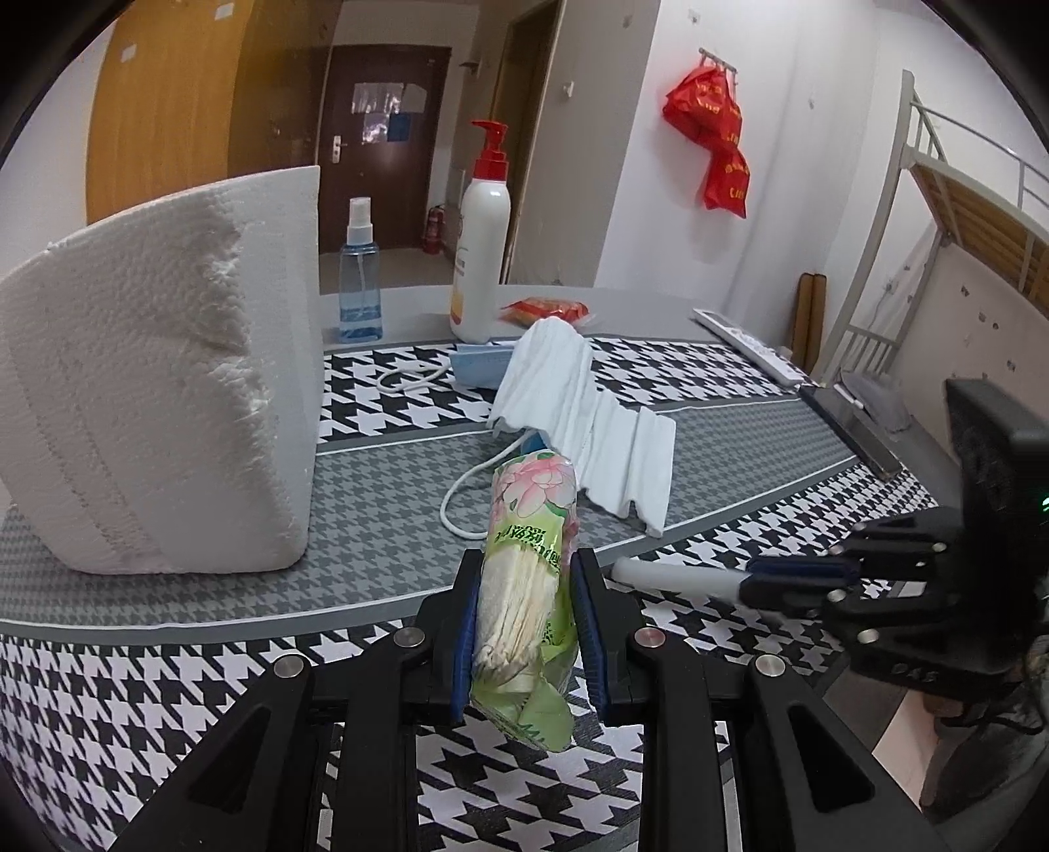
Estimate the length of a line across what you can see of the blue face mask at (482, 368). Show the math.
Actual size ≈ 3.2 cm
Edges: (482, 345), (483, 389)
Size in the image = √((483 − 482)² + (389 − 345)²) = 44 px
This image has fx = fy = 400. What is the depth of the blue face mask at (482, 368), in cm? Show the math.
Depth = focal length × actual size / size in the image = 400 × 3.2 / 44 = 29.1 cm
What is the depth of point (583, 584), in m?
0.099
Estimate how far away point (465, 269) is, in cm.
30.8
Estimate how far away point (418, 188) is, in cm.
294.1
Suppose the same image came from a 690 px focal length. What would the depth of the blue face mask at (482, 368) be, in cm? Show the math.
Depth = focal length × actual size / size in the image = 690 × 3.2 / 44 = 50.2 cm
